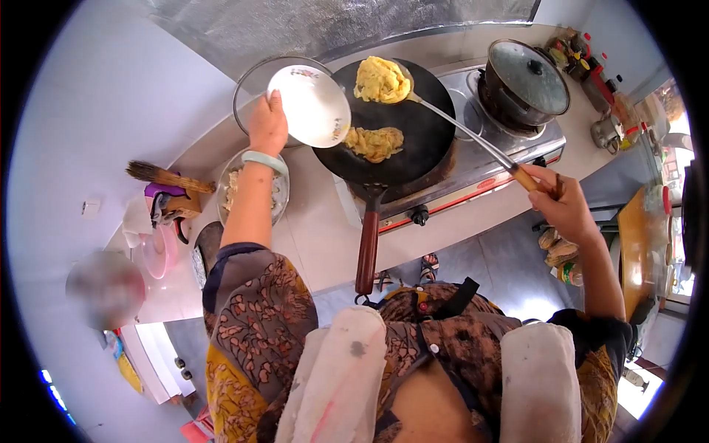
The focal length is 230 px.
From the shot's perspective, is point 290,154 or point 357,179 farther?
point 290,154

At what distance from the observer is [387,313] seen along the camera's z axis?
13.99 inches

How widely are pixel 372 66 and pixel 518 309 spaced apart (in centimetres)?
152.1

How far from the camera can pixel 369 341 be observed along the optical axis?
7.68 inches

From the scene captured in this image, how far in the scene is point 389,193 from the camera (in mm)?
516

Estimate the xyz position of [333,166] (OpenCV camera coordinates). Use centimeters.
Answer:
(-3.8, -10.2, 45.6)

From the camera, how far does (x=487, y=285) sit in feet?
3.51

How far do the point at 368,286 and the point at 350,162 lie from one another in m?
0.25

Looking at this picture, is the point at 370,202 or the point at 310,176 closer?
the point at 370,202

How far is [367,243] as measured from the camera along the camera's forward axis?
409 mm

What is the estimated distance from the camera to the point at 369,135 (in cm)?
51.8

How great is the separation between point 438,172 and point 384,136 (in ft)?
0.52

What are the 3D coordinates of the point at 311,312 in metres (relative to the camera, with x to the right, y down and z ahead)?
(-0.065, 0.156, 0.339)

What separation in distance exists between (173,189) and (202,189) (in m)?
0.13

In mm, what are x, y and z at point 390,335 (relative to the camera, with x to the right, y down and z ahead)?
(45, 141, 240)

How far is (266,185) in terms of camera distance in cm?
31.0

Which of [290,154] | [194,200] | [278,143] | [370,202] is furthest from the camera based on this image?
[194,200]

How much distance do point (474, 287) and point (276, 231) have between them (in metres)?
0.58

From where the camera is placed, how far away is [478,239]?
3.794ft

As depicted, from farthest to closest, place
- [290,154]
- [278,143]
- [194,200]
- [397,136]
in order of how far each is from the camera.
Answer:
[194,200], [290,154], [397,136], [278,143]

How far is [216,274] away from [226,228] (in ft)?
0.22

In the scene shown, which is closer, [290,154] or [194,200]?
[290,154]

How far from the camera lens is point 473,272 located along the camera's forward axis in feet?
3.66
